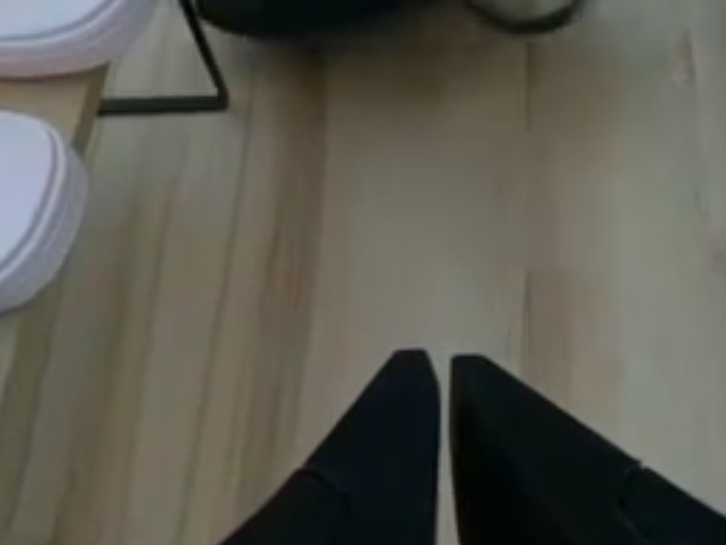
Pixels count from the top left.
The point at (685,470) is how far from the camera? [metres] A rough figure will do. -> 0.42
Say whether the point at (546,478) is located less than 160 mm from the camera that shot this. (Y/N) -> Y
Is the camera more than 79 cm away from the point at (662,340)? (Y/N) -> N
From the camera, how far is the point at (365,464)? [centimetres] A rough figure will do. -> 8
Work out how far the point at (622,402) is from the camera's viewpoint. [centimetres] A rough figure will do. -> 44
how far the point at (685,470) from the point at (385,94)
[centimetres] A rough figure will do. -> 27
